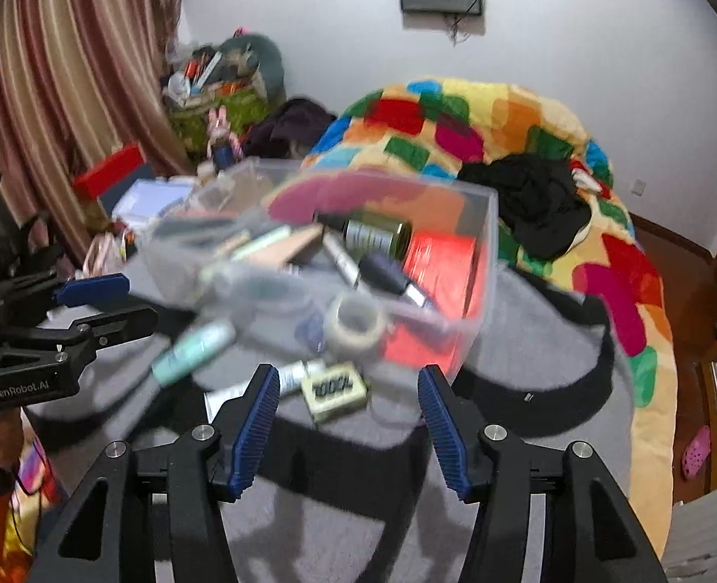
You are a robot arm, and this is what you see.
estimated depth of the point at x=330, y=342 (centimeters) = 18.7
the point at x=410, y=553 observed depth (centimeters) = 11.4
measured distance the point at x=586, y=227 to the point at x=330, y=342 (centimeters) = 56.6
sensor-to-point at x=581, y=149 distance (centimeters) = 63.3
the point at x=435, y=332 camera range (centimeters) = 14.7
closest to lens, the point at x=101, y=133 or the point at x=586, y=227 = point at x=586, y=227
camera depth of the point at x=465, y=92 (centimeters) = 68.9
